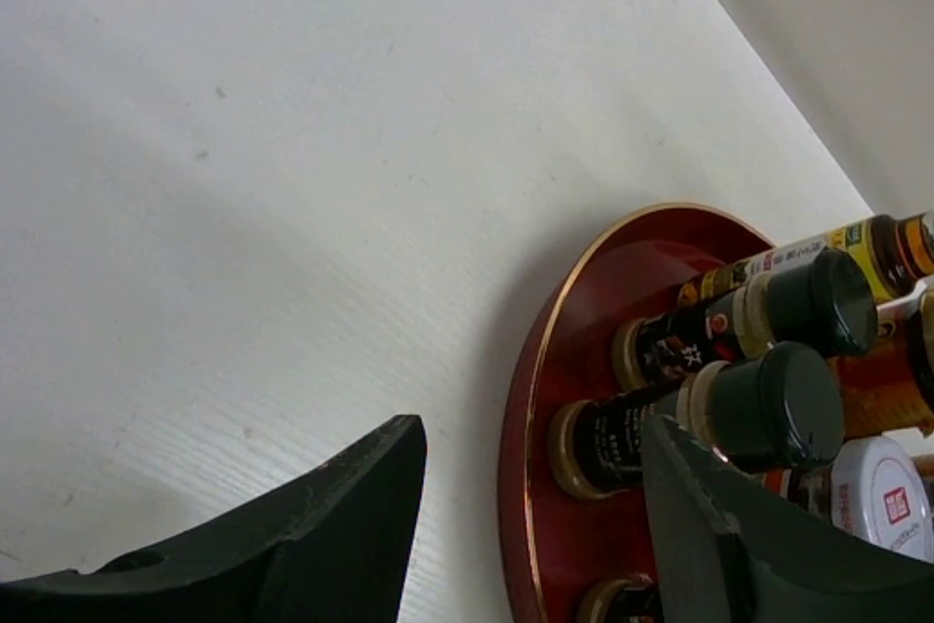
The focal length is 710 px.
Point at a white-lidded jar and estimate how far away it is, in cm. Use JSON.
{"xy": [869, 495], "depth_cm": 24.7}
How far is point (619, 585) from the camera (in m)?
0.27
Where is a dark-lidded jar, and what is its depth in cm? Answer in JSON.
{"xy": [766, 413], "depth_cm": 20.5}
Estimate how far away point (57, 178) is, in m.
0.19
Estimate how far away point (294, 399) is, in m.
0.22
